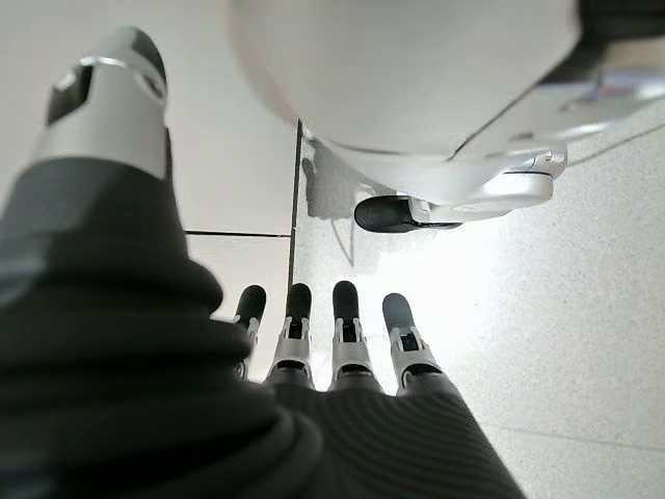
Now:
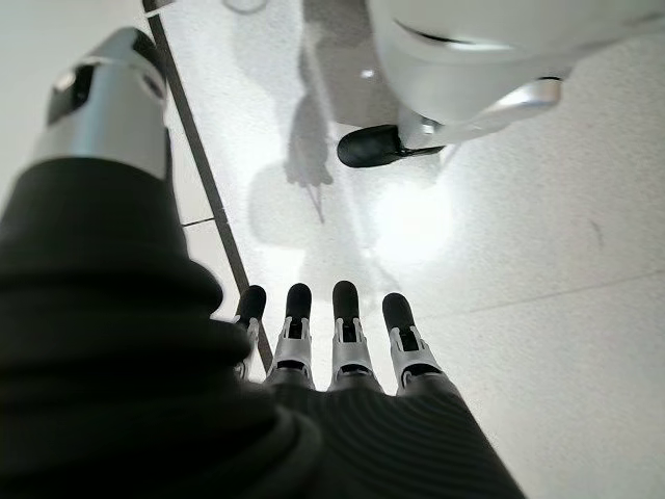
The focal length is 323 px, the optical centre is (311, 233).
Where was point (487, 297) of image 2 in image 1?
[541, 421]
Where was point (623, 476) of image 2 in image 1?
out of view
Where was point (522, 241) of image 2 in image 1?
[594, 374]
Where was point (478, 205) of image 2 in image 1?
[558, 319]
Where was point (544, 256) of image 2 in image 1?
[614, 398]
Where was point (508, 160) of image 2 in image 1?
[601, 284]
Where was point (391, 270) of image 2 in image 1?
[444, 353]
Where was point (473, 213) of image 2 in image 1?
[550, 325]
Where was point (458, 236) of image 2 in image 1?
[528, 344]
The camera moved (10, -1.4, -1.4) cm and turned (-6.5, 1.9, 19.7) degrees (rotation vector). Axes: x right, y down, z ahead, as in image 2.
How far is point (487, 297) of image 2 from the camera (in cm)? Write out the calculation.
Match in image 1: (541, 421)
Lens distortion: too large to triangulate
Depth by eye ≈ 56.0 cm
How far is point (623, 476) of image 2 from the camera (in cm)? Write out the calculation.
Match in image 1: out of view, so can't triangulate
Depth by eye ≈ 54.9 cm
